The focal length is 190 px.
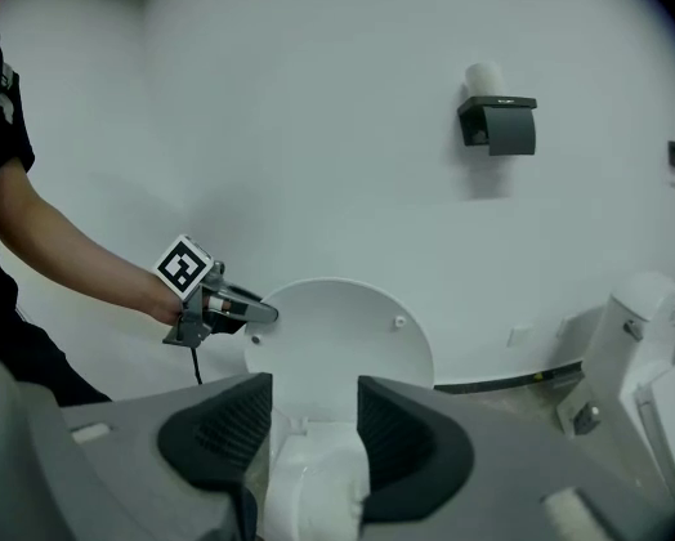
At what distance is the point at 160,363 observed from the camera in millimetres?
514

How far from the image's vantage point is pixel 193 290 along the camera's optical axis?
0.717ft

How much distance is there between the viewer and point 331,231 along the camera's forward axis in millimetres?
613

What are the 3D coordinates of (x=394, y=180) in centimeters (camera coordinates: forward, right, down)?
(51.5, 16.2, -24.7)

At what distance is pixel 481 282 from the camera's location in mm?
572

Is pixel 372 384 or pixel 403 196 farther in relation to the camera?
pixel 403 196

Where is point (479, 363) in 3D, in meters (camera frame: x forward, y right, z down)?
(0.698, 0.616, 0.385)

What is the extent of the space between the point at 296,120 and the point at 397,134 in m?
0.285

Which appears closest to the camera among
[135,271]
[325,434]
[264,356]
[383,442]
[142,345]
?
[383,442]

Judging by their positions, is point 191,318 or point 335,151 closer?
point 191,318

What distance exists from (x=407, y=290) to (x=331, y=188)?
1.330 ft

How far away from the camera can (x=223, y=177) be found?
600mm

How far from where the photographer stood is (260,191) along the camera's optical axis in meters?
0.602

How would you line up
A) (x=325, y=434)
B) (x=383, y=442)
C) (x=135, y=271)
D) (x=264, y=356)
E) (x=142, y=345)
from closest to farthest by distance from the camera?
(x=383, y=442)
(x=135, y=271)
(x=264, y=356)
(x=325, y=434)
(x=142, y=345)

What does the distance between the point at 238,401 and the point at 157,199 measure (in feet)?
2.998

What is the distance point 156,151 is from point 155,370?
35.65 inches

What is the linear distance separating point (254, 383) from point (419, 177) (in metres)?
0.583

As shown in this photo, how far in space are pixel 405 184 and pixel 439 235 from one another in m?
0.176

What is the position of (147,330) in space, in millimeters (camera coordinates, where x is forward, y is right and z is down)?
(497, -686, 216)

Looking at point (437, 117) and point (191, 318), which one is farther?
point (437, 117)

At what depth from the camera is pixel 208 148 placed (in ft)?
1.827

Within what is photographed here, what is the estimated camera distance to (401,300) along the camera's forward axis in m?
0.662

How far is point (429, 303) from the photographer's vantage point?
0.642m
